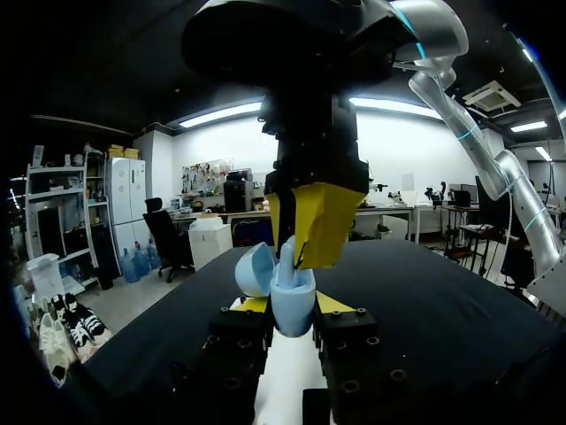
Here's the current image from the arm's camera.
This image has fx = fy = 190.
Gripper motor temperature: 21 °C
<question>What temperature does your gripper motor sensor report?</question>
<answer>My gripper motor sensor reports 21 °C.</answer>
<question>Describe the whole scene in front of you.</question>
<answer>A gripper with yellow parts is at a small light-blue object above a dark table. Behind it is a bright workshop or lab with desks, a black office chair, shelves, a white refrigerator-like cabinet and tools hanging on the wall. A white robot arm is on the right, and several shoes are at the lower left.</answer>
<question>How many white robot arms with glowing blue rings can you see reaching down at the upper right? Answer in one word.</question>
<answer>One</answer>
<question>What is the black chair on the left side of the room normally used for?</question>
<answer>Sitting at a desk</answer>
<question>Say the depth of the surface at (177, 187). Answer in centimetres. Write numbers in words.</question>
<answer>three hundred twenty-one centimetres</answer>
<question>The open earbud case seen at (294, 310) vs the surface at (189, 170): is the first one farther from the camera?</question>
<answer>no</answer>
